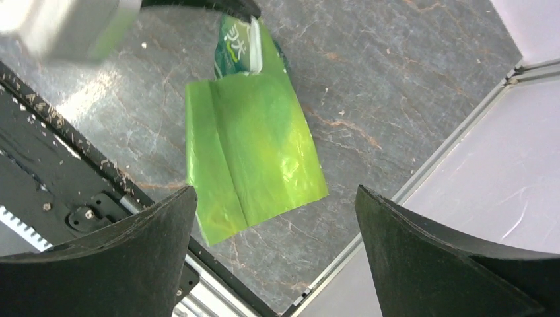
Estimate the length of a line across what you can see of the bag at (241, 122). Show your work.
Physical size ≈ 10.2 cm
Edges: (185, 141), (299, 103)
Size in pixels = √((299 - 185)² + (141 - 103)²) = 120 px
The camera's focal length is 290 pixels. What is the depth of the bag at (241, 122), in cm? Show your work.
Distance from the camera = focal length · physical size / size in pixels = 290 · 10.2 / 120 = 24.6 cm
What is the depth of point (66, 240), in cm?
39.7
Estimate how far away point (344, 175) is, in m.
0.500
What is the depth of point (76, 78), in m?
0.391
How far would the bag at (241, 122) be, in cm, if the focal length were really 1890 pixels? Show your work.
Distance from the camera = focal length · physical size / size in pixels = 1890 · 10.2 / 120 = 160.7 cm
